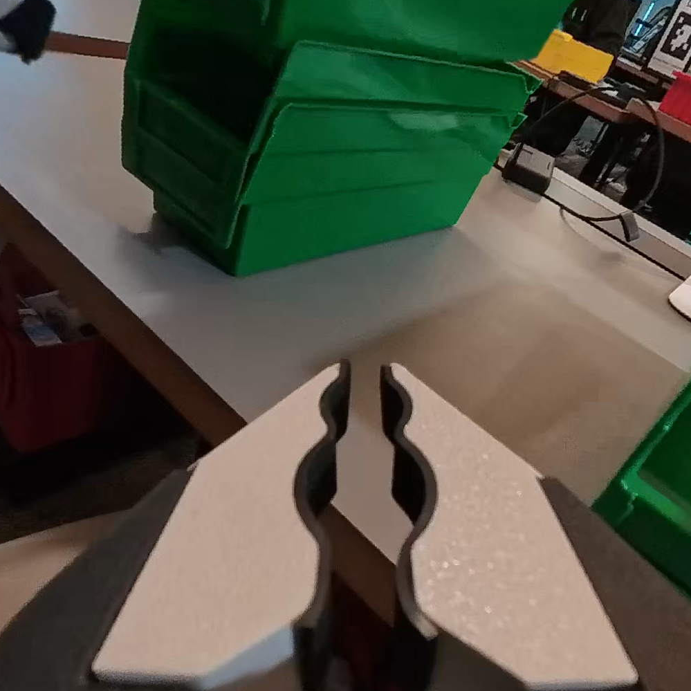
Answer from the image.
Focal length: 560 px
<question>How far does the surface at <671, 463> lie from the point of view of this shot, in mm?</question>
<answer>326 millimetres</answer>
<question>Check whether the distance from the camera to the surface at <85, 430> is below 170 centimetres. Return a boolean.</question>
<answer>true</answer>
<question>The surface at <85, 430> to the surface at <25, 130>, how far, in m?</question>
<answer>0.756 metres</answer>
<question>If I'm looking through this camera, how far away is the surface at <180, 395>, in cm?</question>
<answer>27.5 centimetres</answer>
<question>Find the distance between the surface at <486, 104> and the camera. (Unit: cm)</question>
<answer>41.1 centimetres</answer>
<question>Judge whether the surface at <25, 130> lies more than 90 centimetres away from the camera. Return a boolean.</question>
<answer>false</answer>
